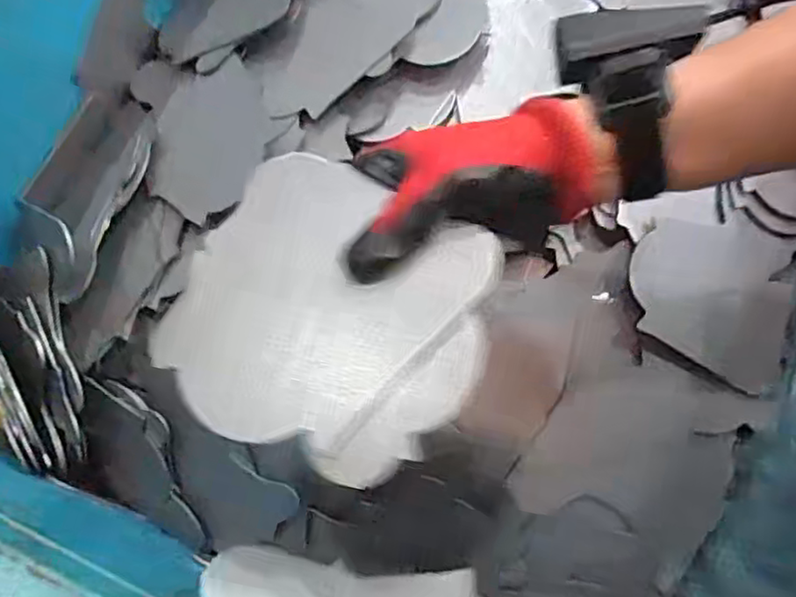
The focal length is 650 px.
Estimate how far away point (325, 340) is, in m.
0.307
